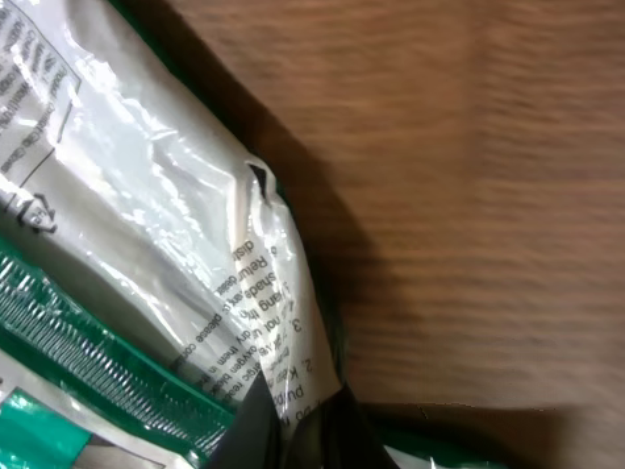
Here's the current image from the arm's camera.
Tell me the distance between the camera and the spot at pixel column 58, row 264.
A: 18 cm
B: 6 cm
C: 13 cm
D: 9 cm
D: 9 cm
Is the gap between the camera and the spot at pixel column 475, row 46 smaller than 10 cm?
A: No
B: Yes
B: Yes
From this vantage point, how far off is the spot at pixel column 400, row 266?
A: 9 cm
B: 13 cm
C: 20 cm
A: 9 cm
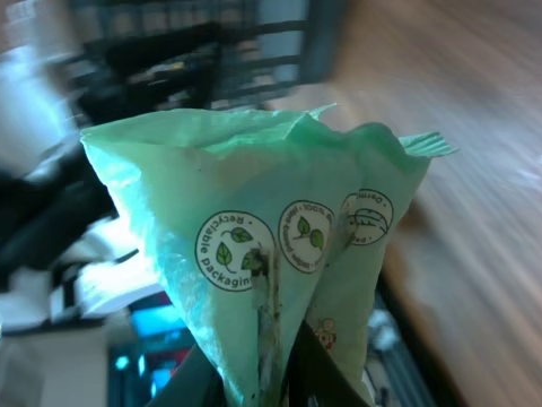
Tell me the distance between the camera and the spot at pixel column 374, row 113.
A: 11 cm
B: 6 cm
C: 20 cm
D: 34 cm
D: 34 cm
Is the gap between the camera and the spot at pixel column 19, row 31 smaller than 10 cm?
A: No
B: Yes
A: No
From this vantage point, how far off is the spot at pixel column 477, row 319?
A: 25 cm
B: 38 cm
A: 25 cm
